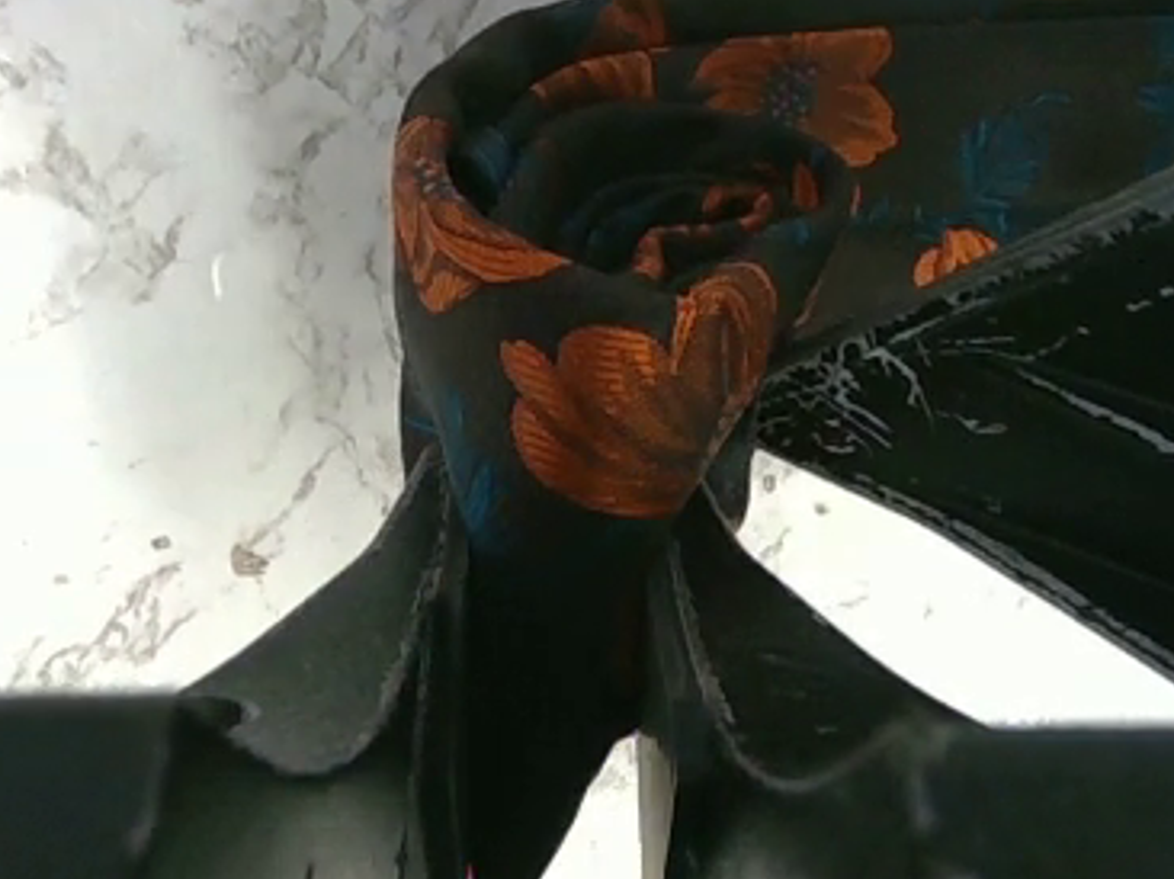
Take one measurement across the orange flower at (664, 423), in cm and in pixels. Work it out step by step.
Actual size ≈ 1.7 cm
Opposite edges: (631, 328), (689, 492)
Apparent size = √((689 - 631)² + (492 - 328)²) = 174 px
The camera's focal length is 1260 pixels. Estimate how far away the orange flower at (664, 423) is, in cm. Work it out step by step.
Depth = focal length × actual size / apparent size = 1260 × 1.7 / 174 = 12.3 cm
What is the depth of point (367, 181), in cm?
20.0
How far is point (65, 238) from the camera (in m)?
0.19
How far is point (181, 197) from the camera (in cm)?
19.3
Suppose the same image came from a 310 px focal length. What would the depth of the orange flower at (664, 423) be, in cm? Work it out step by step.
Depth = focal length × actual size / apparent size = 310 × 1.7 / 174 = 3.0 cm
